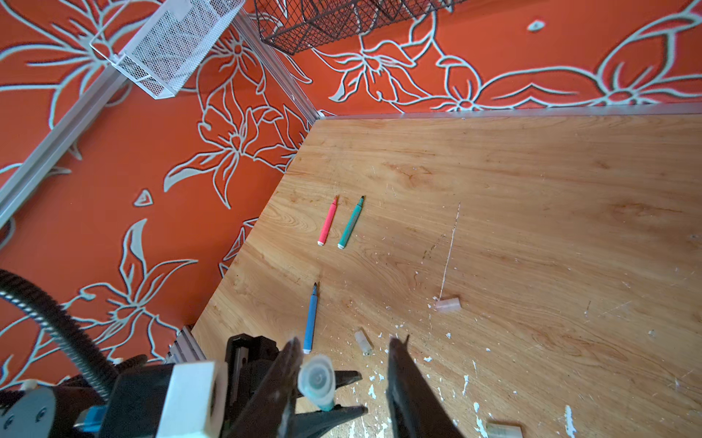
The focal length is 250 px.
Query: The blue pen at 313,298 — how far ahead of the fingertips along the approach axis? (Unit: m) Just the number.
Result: 0.312
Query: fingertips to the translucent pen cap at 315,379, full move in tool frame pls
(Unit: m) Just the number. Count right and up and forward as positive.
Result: [-0.010, -0.014, -0.001]
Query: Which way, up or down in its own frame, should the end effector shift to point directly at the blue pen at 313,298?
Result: down
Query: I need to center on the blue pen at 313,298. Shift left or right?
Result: left
